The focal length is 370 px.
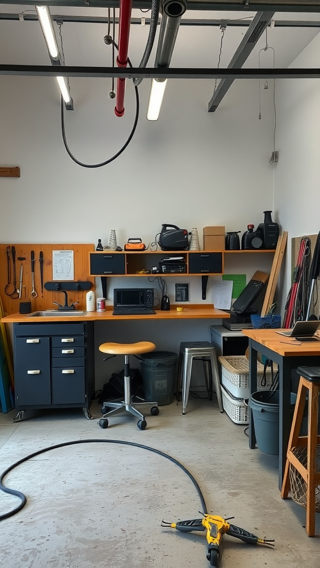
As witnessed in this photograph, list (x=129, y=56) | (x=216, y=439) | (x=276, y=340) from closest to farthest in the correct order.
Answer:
(x=276, y=340) < (x=216, y=439) < (x=129, y=56)

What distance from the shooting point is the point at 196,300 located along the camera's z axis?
13.9ft

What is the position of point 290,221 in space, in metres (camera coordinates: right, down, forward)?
(1.33, -0.64, 3.82)

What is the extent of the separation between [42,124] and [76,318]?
85.3 inches

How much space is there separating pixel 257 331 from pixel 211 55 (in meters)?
2.81

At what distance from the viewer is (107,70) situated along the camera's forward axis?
2609 mm

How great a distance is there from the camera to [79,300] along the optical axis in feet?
13.4

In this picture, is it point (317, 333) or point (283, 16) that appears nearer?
point (317, 333)

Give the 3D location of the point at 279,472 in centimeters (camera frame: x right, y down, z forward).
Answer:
(73, 115, 228)

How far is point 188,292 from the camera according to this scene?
4.20 meters

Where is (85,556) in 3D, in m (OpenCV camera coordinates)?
(-0.35, 1.29, 1.76)

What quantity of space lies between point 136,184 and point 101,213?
500 millimetres

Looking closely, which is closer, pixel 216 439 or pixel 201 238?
pixel 216 439

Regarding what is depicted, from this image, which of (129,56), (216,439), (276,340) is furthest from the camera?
(129,56)

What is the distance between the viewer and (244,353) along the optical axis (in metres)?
3.93

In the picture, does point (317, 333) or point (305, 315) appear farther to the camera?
point (305, 315)

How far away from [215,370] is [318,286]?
1.25 metres

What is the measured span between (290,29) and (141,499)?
3.84 metres

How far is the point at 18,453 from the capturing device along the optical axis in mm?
2803

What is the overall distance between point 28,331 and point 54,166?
1819 mm

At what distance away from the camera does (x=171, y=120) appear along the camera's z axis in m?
4.13

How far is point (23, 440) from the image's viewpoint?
3031 mm

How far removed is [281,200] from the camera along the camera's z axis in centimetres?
402
